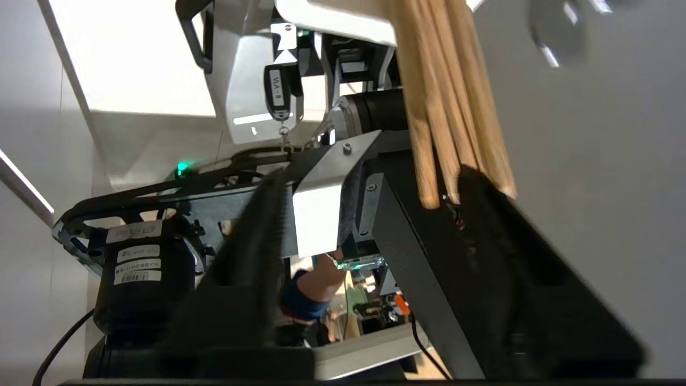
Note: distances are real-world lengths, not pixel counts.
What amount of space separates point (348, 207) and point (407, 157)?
0.080 metres

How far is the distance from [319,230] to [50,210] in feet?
1.518

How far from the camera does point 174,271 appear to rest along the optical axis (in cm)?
33.1

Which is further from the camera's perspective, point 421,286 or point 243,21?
point 243,21

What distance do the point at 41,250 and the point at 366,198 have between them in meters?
0.482

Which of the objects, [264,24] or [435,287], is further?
[264,24]

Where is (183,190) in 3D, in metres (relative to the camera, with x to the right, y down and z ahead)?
(-0.151, -0.005, 0.330)

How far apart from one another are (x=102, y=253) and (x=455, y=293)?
1.078 feet

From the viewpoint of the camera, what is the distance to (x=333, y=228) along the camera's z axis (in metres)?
0.388

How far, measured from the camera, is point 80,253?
33.5 centimetres

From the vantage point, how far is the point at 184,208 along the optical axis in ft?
1.091

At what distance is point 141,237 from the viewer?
0.329m

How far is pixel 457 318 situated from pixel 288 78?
276mm

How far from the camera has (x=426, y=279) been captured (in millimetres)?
313

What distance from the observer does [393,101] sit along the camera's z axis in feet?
1.382

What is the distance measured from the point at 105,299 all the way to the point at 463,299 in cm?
30.5

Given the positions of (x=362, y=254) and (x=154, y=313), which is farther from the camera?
(x=362, y=254)

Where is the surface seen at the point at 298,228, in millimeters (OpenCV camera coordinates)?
(-47, 34, 370)

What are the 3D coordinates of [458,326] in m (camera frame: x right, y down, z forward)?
(0.093, 0.104, 0.279)

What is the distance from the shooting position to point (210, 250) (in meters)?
0.380

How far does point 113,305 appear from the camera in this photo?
29.7 centimetres
